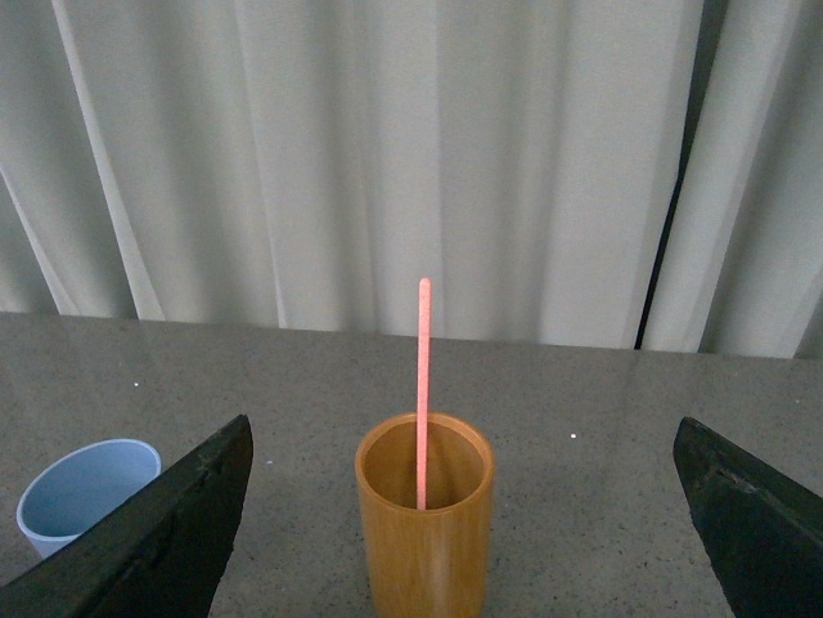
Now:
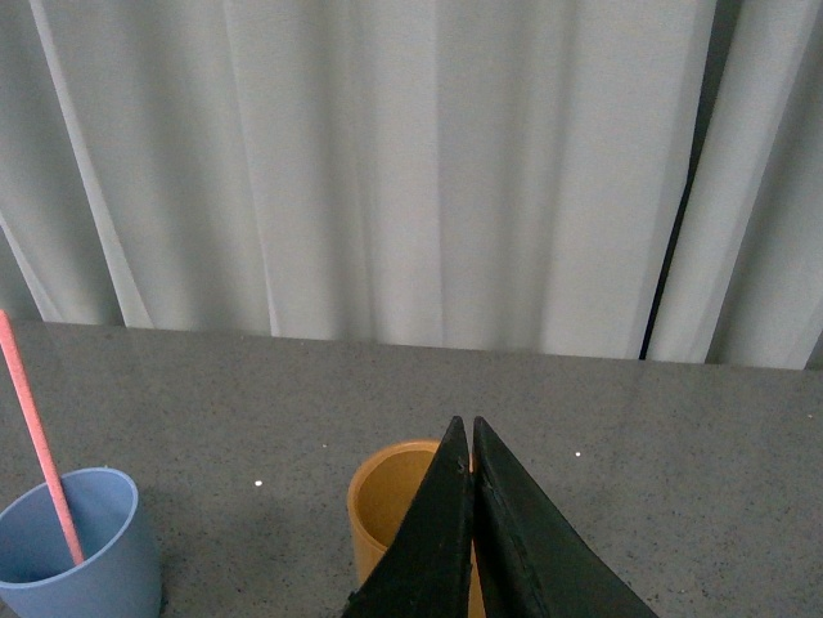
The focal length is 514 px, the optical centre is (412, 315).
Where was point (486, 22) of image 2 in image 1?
[485, 25]
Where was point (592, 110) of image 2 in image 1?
[586, 108]
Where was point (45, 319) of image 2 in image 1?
[61, 313]
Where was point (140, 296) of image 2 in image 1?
[153, 289]
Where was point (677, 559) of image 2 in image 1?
[665, 531]
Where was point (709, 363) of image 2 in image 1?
[701, 352]
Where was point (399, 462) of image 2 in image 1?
[403, 433]
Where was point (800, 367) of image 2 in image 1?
[789, 356]
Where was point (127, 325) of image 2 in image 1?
[141, 317]
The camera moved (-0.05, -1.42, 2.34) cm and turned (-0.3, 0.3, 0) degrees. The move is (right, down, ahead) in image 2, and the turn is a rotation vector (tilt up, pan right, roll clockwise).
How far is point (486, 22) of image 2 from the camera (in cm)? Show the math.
Match in image 1: (485, 25)
Lens distortion: small
Without the rotation = (485, 25) rotated by (0.3, -0.3, 0) degrees = (482, 22)
Parallax in x = 482 - 486 = -4 px, too small to triangulate
Depth by eye: about 44.3 cm
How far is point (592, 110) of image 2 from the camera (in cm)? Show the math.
Match in image 1: (586, 108)
Lens distortion: small
Without the rotation = (586, 108) rotated by (0.3, -0.3, 0) degrees = (583, 105)
Parallax in x = 583 - 592 = -9 px, too small to triangulate
Depth by eye: about 47.1 cm
